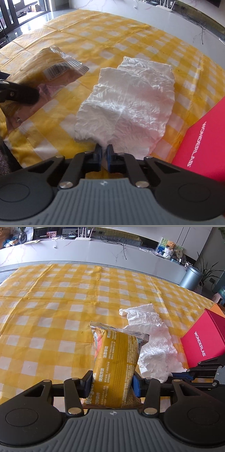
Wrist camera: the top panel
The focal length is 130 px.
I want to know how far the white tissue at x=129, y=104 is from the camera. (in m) 0.165 m
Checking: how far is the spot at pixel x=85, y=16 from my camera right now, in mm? 426 mm
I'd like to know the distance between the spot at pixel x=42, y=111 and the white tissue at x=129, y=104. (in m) 0.141 m
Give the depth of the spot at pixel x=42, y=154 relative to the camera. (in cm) 16.0 cm
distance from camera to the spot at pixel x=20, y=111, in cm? 12.0 cm
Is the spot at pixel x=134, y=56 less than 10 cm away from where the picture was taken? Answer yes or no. No
